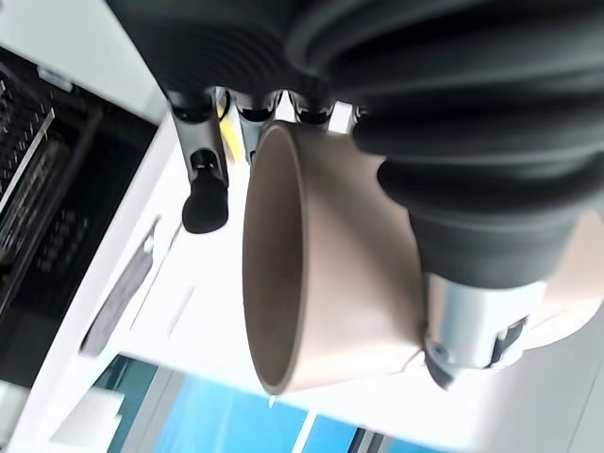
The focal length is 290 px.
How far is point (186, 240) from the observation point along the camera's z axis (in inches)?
43.63

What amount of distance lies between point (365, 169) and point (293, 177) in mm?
53

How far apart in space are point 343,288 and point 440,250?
2.8 centimetres

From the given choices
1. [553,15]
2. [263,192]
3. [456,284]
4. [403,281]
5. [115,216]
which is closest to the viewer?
[553,15]

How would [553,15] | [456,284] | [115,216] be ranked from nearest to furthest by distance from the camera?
[553,15] < [456,284] < [115,216]

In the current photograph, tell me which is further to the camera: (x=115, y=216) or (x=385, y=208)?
(x=115, y=216)

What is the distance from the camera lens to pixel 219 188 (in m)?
0.126

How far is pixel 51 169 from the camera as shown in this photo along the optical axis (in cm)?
55.3

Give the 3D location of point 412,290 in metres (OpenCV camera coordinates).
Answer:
(0.031, 0.013, 0.086)

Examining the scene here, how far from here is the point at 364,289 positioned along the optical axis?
82mm

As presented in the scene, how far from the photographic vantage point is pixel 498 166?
0.048 meters

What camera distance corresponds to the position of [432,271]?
0.224 ft

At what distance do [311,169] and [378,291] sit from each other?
40 mm

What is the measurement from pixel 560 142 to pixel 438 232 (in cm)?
2.4

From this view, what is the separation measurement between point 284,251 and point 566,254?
115mm

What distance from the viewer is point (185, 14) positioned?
0.060 metres

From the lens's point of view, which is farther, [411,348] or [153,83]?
[153,83]

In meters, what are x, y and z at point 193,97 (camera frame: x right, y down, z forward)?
(-0.038, -0.049, 0.098)

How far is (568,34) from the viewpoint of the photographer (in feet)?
0.117

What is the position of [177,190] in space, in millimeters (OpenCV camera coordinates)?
(-318, -136, 731)

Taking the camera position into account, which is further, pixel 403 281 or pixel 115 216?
pixel 115 216

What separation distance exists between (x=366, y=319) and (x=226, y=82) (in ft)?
0.250

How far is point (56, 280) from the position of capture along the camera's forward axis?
55.9cm
